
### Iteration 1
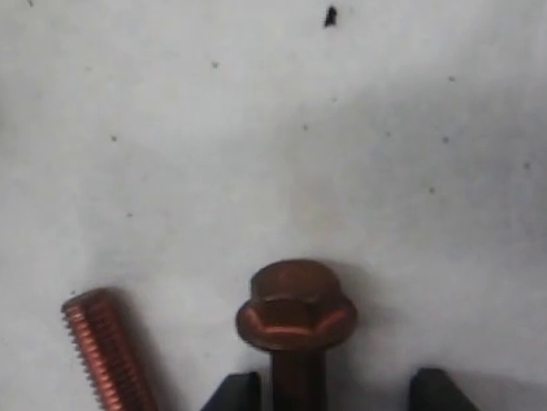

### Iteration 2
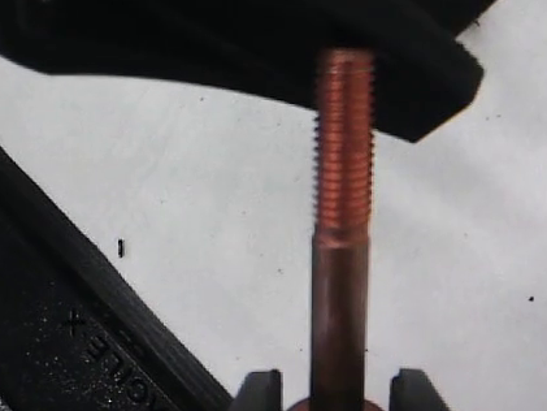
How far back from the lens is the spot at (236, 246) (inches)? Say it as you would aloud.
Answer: eleven inches
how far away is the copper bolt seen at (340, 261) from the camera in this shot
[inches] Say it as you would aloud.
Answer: four inches
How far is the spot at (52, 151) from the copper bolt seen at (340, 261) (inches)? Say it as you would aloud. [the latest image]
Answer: ten inches
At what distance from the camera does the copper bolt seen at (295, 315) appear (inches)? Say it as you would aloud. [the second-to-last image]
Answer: four inches
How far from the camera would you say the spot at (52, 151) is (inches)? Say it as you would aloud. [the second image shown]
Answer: twelve inches
